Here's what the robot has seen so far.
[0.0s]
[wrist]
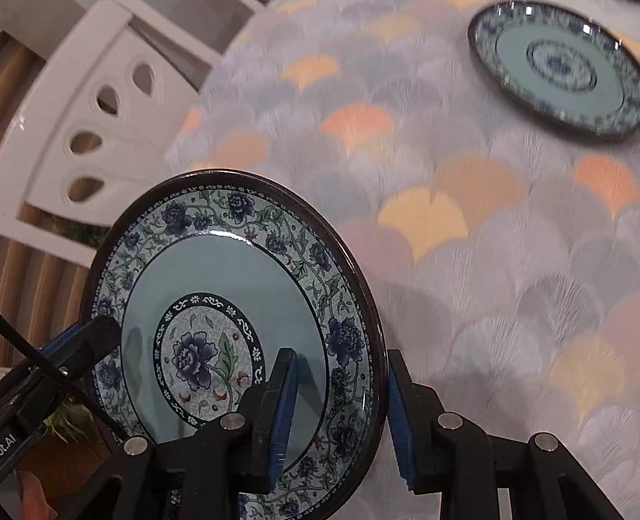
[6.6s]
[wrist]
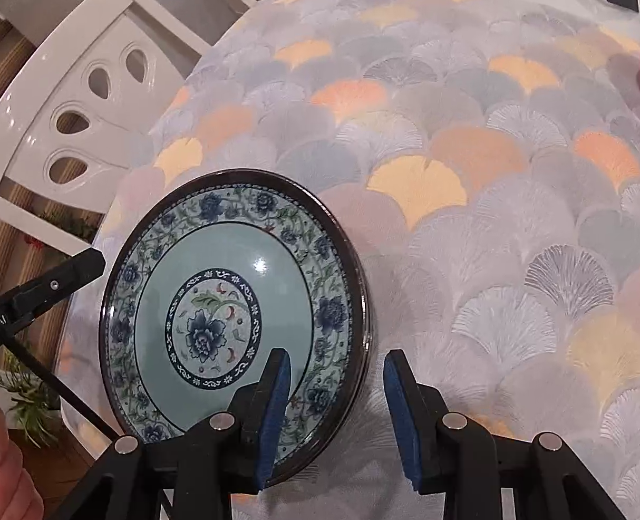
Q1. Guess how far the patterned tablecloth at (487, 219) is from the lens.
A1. It's roughly 0.160 metres from the lens.

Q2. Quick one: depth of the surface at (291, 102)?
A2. Roughly 0.230 metres.

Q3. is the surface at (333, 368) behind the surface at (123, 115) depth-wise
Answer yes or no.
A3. no

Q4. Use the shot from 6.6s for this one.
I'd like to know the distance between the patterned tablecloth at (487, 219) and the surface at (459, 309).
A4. I get 0.053 metres.

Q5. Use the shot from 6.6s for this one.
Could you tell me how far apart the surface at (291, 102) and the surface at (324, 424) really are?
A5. I get 0.219 metres.

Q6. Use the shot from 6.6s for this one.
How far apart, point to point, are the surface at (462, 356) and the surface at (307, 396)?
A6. I get 0.076 metres.

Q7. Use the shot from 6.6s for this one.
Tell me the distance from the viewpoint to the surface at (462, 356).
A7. Approximately 0.142 metres.

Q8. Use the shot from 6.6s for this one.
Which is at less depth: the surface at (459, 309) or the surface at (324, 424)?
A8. The surface at (324, 424) is nearer.

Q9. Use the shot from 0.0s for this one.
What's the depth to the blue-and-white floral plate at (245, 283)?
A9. I'd say 0.130 metres.

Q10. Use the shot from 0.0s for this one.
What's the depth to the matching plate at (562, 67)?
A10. Around 0.184 metres.

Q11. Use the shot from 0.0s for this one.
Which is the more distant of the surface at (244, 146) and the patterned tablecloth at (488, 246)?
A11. I think the surface at (244, 146).

